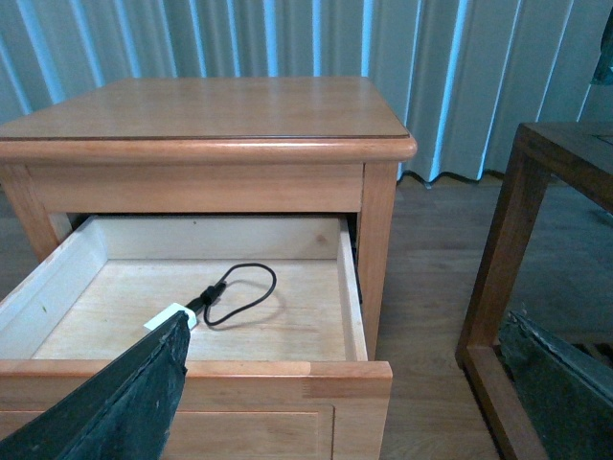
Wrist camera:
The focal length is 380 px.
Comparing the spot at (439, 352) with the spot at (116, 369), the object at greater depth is the spot at (439, 352).
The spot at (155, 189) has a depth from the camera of 0.430 meters.
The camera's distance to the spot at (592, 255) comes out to 1.070 meters.
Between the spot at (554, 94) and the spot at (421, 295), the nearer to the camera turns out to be the spot at (421, 295).
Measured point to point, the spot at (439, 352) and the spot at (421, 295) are 0.174 meters apart.
